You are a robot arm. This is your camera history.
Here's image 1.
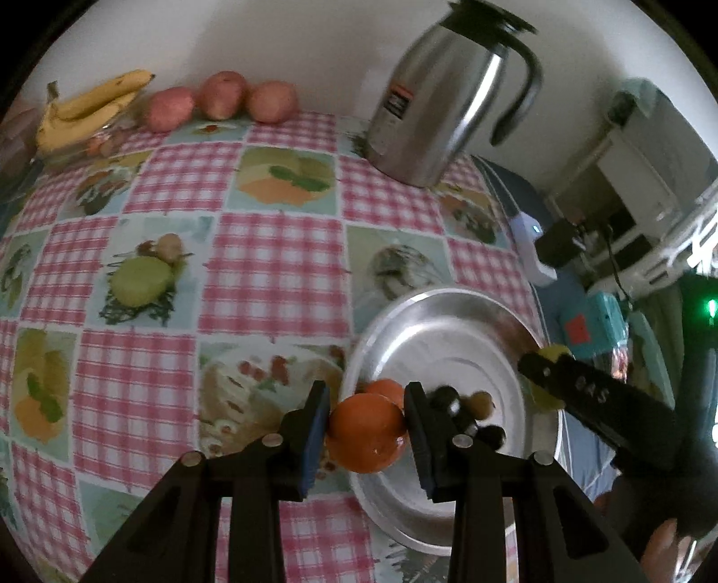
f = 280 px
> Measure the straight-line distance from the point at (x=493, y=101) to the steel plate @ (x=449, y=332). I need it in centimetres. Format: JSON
{"estimate_cm": 27.3}
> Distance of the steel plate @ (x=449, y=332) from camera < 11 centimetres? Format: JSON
{"estimate": false}
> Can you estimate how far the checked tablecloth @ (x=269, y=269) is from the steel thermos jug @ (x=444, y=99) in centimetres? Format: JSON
{"estimate_cm": 25.7}
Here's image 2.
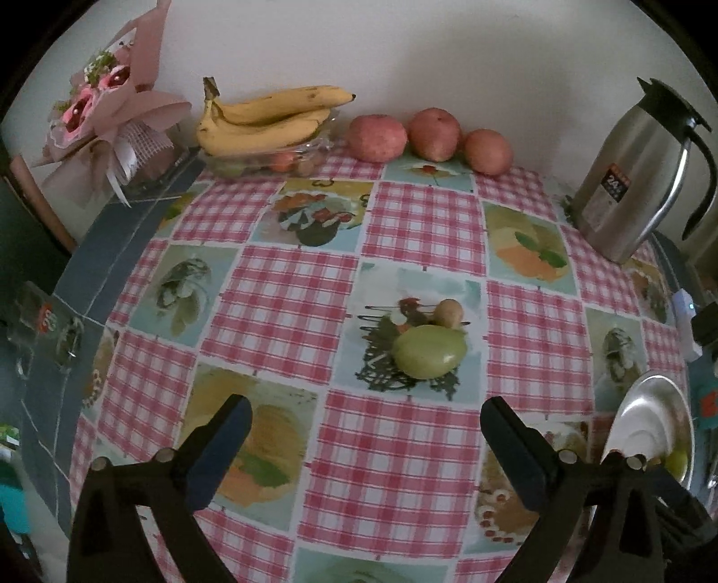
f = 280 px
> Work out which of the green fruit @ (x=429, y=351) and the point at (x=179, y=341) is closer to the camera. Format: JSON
{"estimate": "green fruit @ (x=429, y=351)"}
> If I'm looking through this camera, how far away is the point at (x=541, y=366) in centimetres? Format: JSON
{"estimate_cm": 20.4}
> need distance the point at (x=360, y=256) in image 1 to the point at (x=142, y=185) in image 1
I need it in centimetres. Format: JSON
{"estimate_cm": 26.1}
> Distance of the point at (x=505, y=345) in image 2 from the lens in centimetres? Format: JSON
{"estimate_cm": 21.4}
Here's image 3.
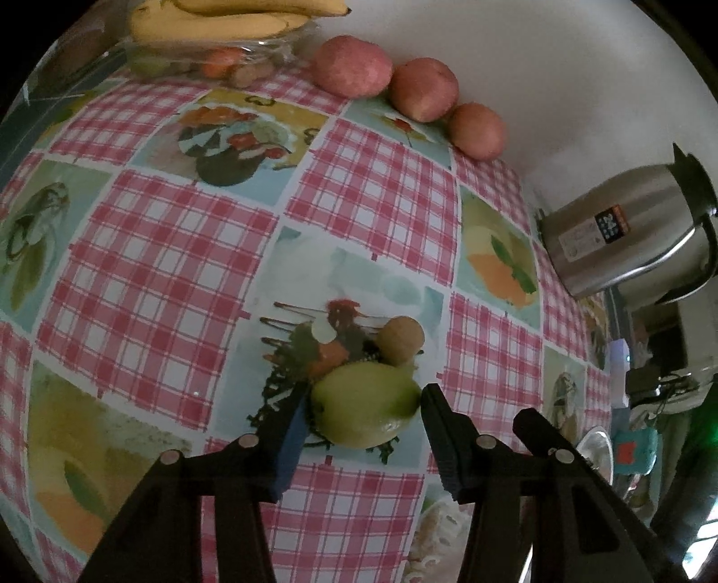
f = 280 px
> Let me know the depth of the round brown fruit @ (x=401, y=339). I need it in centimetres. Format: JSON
{"estimate_cm": 13.7}
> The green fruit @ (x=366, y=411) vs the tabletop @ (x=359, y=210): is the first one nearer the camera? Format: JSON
{"estimate": true}
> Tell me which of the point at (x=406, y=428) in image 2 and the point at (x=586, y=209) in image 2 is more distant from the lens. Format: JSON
{"estimate": "point at (x=586, y=209) in image 2"}
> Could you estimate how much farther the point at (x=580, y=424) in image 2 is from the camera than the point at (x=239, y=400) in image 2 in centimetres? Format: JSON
{"estimate_cm": 8.3}
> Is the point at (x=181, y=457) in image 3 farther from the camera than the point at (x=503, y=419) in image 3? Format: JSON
{"estimate": false}
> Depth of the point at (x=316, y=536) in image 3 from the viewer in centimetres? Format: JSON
{"estimate_cm": 10.8}
